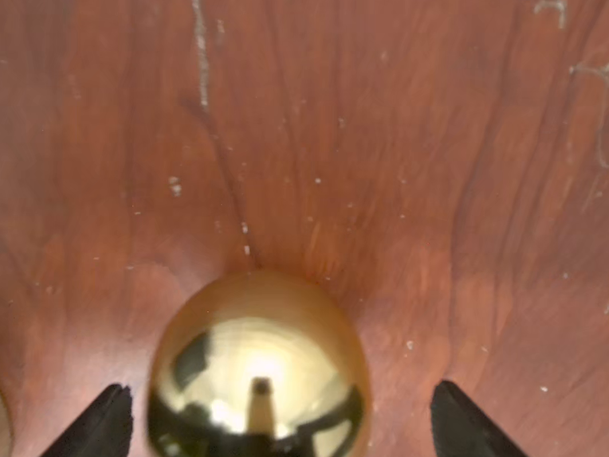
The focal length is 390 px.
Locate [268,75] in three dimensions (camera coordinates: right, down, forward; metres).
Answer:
(-0.011, -0.041, 0.106)

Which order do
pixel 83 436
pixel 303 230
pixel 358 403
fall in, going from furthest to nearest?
pixel 303 230
pixel 358 403
pixel 83 436

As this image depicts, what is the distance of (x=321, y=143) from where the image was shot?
110 millimetres

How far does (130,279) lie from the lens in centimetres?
12.8

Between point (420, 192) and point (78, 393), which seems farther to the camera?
point (78, 393)

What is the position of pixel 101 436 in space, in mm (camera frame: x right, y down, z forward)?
(-42, 39, 81)

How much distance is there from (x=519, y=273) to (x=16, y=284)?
0.16 metres

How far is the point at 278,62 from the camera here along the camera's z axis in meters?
0.10

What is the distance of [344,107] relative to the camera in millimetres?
107

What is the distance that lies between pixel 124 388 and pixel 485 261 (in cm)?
10.2

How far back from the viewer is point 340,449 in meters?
0.09

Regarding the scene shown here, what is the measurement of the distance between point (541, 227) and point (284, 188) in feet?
0.24

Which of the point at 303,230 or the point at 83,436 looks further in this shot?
the point at 303,230

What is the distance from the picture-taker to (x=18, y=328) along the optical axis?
0.14 m

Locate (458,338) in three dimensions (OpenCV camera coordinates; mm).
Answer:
(47, 31, 126)

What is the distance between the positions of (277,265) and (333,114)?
0.05 metres

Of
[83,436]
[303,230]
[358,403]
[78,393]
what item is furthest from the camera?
[78,393]

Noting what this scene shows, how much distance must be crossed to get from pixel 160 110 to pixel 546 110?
0.11 meters

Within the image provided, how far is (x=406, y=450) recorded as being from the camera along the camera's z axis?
0.14 m

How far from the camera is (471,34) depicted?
99 millimetres

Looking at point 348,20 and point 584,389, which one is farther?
point 584,389

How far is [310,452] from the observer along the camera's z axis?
0.294ft
